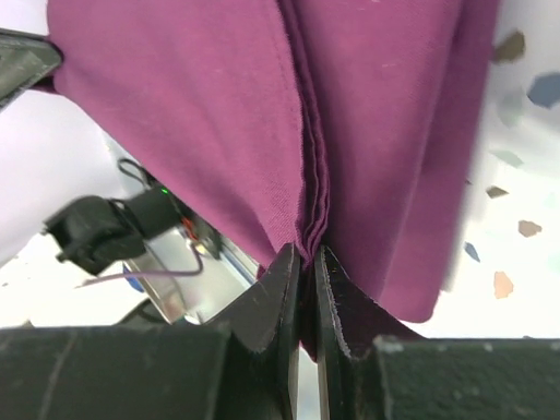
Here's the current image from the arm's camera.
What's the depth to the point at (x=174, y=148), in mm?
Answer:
The point at (x=174, y=148) sits about 219 mm away.
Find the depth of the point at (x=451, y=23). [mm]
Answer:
I'd say 141 mm.
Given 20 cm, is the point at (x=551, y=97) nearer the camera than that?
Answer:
Yes.
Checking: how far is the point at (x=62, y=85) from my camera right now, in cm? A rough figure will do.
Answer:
It's about 29 cm away.
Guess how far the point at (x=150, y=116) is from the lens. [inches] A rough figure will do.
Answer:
About 9 in from the camera.
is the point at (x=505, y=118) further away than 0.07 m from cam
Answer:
Yes.
